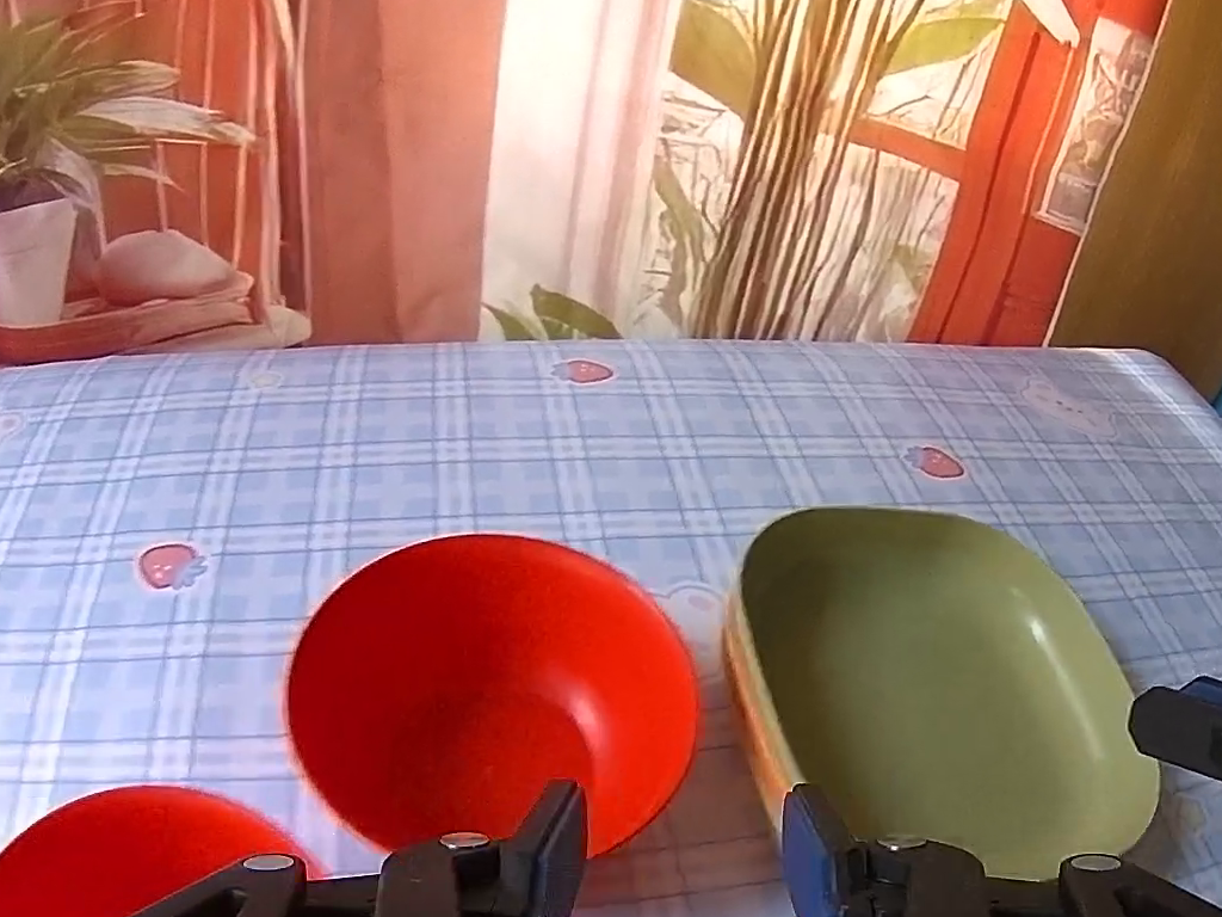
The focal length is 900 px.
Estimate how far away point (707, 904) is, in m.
0.260
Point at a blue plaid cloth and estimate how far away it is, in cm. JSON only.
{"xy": [29, 589], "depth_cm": 28.7}
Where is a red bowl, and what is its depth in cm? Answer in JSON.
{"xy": [473, 670], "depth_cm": 28.8}
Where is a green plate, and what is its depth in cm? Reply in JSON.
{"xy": [911, 659], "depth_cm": 32.3}
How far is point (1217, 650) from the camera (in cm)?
37.6
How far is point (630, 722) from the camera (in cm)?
27.2
